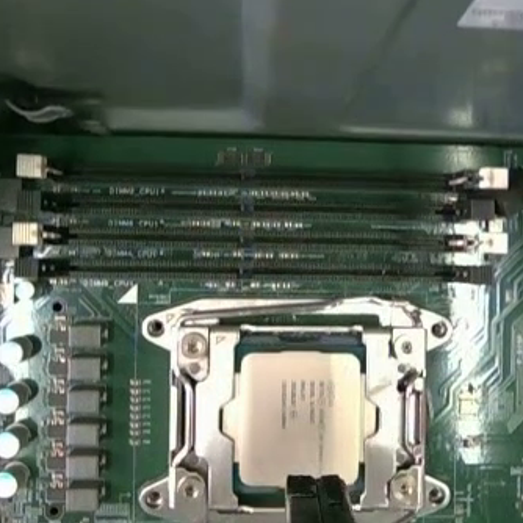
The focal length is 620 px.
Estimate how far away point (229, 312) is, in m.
0.199
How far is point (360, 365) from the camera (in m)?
0.201
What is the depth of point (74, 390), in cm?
19.4
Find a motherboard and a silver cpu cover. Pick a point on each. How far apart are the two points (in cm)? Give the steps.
Motherboard: at (97, 335), depth ≈ 19.4 cm
Silver cpu cover: at (302, 407), depth ≈ 19.7 cm
Offset in the image plane ≈ 6.9 cm
Depth offset = 19.7 - 19.4 = 0.3 cm
Distance = √(offset in the image plane² + depth offset²) = √(6.9² + 0.3²) = 6.9 cm
